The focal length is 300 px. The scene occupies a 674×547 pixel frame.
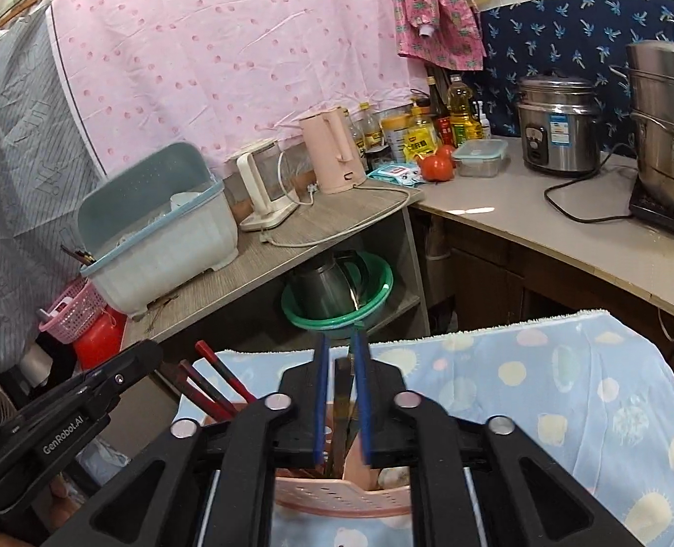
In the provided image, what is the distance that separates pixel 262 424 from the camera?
0.067 metres

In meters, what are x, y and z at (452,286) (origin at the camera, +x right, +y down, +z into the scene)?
(0.394, 0.046, 0.992)

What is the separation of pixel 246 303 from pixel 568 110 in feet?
3.587

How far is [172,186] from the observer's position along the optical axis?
0.717 metres

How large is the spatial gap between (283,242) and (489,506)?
67.7 centimetres

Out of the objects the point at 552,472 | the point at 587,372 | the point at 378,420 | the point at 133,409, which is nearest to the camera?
the point at 552,472

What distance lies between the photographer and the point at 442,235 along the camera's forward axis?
34.56 inches

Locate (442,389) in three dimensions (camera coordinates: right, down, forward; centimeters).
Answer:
(12.3, 13.7, 32.7)

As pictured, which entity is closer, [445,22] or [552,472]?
[552,472]

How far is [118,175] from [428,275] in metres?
0.943

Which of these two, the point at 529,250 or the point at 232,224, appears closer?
the point at 529,250

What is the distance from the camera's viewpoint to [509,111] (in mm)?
919

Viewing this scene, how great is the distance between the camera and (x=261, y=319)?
3.376ft

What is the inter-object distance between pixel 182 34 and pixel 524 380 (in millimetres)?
1074

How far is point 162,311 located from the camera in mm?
611

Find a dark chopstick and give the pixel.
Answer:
[341,389]

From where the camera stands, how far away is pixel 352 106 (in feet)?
3.092

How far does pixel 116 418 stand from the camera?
59.7 centimetres
